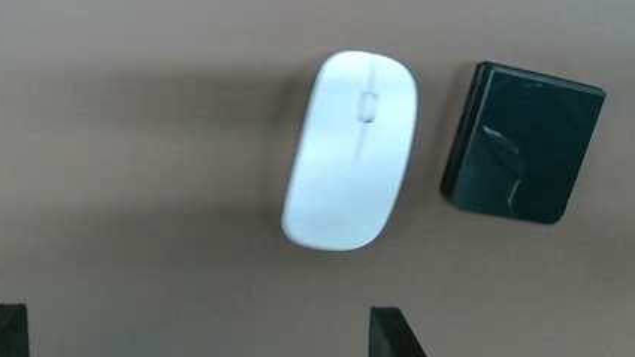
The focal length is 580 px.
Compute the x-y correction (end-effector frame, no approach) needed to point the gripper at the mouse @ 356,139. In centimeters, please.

It needs 7.6 cm right and 2.7 cm up.

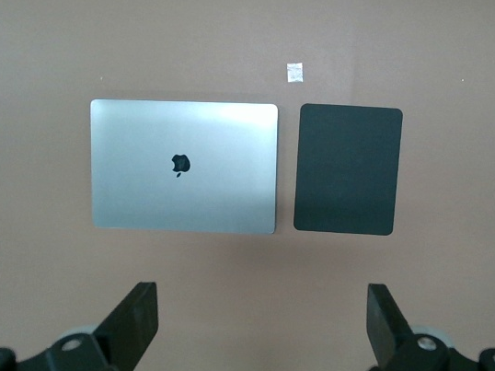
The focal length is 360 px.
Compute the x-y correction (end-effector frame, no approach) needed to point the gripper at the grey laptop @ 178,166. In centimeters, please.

It needs 16.3 cm left and 1.1 cm up.

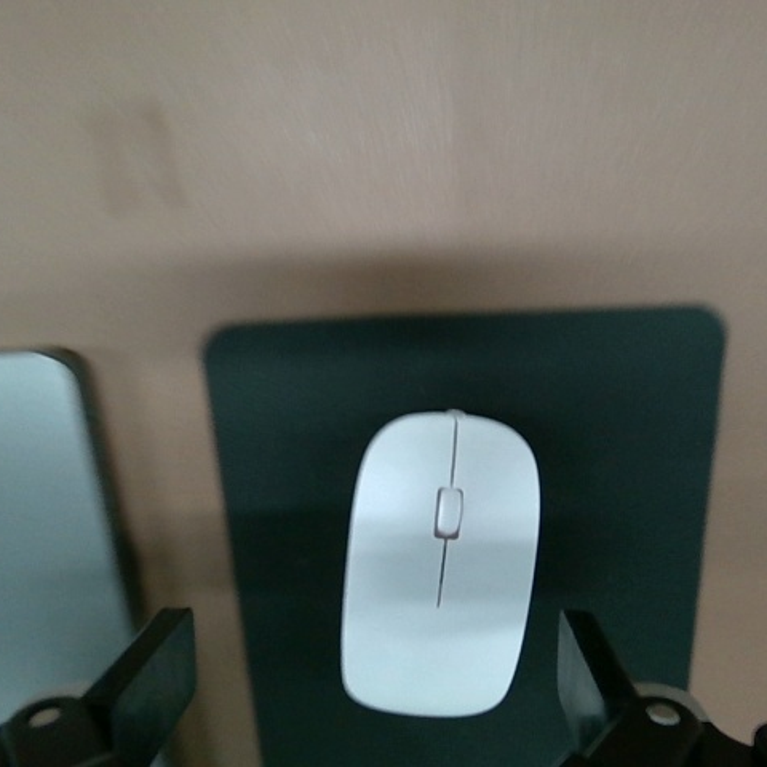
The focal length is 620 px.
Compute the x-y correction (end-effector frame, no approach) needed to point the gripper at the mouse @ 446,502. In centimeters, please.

It needs 2.0 cm right and 2.3 cm up.

